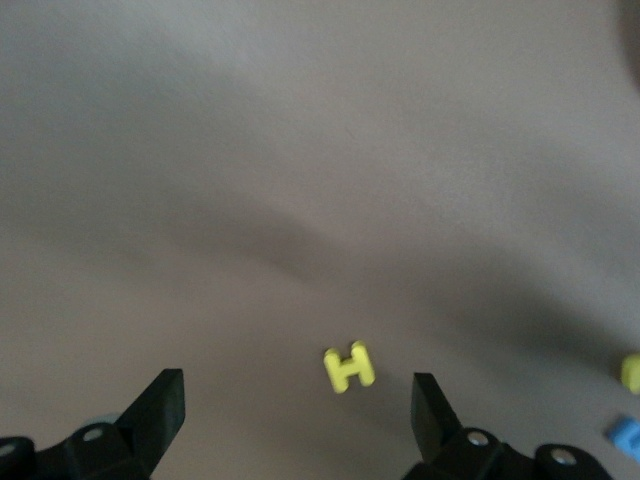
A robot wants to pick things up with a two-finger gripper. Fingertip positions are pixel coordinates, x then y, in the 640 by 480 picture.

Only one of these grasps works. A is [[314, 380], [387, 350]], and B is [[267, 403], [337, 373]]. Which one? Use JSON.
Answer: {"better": "A", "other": "finger_hits_object"}

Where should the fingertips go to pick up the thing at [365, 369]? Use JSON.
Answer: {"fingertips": [[316, 374], [383, 354]]}

